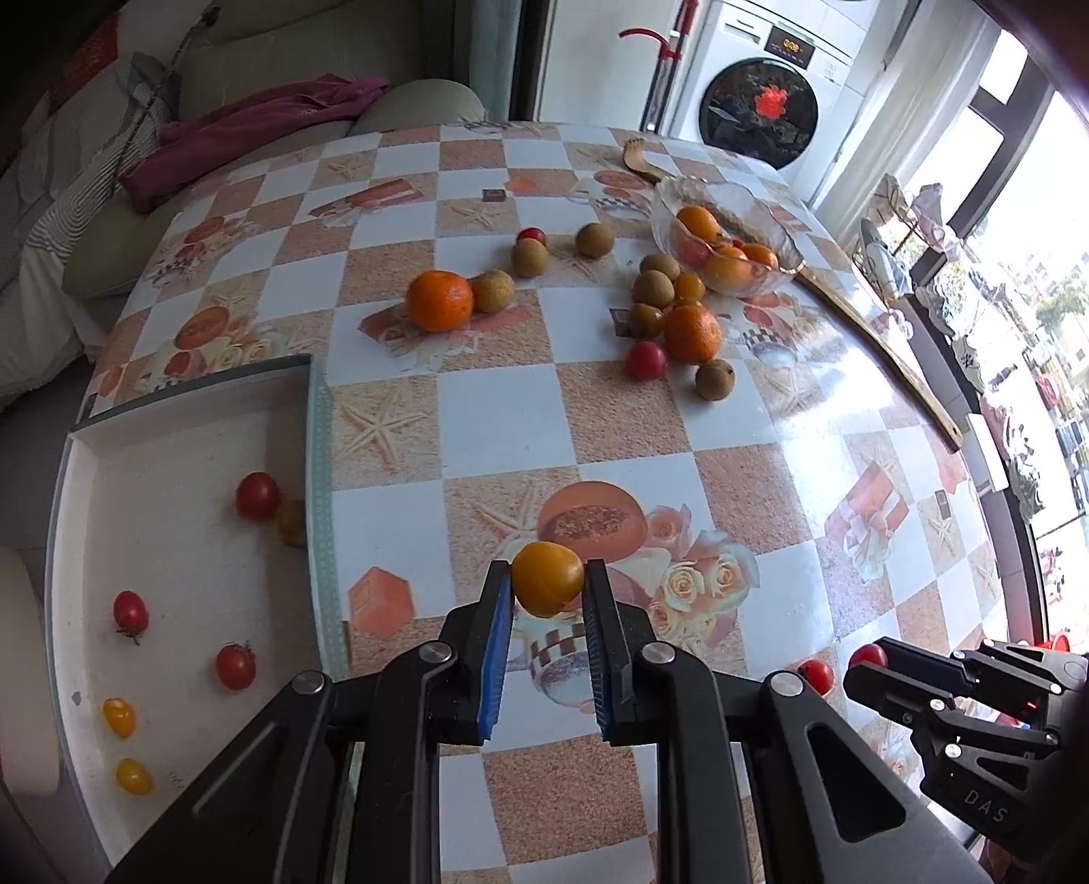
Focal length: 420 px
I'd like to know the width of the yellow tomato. About 21 mm
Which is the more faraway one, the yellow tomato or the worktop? The worktop
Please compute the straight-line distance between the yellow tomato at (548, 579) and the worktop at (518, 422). About 117 mm
